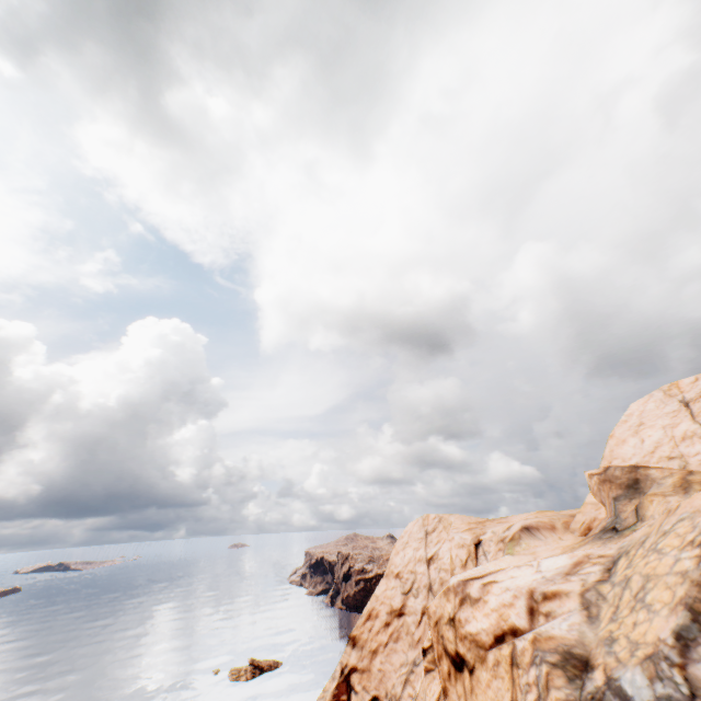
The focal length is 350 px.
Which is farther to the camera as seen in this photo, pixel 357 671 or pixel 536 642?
pixel 357 671

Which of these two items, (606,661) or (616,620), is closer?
(606,661)

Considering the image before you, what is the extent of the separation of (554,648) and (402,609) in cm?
4531

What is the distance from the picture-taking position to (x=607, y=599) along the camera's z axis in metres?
14.9

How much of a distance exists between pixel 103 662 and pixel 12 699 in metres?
16.7

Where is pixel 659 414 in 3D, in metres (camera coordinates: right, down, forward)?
(30.76, 6.37, 34.84)

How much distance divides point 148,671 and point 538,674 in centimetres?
9327

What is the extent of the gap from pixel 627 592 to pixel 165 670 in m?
95.3

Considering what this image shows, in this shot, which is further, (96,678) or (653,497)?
(96,678)

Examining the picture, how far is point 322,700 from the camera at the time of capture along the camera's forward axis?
4809 centimetres

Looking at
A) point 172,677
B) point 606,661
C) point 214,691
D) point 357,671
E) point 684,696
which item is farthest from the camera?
point 172,677

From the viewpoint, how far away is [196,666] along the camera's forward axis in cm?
7388

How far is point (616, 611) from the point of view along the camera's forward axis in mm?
14023

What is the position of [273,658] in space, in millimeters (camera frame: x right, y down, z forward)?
(-16634, 66416, 75500)

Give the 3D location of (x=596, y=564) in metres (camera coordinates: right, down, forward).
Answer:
(12.11, 10.55, 17.27)

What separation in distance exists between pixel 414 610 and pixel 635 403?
130ft

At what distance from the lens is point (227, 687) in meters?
64.6

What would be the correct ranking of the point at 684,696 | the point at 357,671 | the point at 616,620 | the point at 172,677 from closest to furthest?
the point at 684,696
the point at 616,620
the point at 357,671
the point at 172,677

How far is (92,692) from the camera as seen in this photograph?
6538 centimetres

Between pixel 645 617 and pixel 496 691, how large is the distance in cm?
861

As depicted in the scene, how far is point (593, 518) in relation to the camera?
34.2m

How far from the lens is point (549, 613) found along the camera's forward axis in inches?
654

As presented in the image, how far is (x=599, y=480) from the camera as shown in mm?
34250
